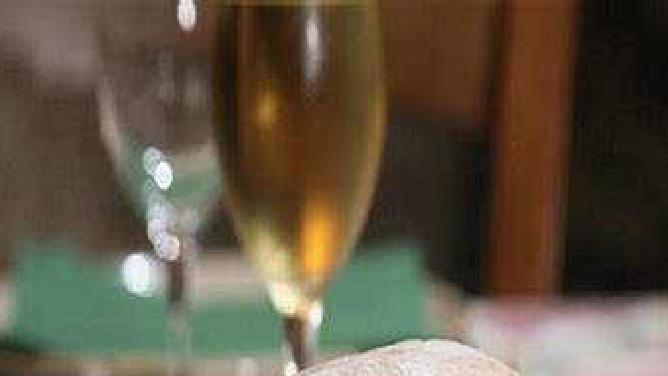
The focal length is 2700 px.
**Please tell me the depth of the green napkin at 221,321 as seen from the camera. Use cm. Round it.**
132 centimeters

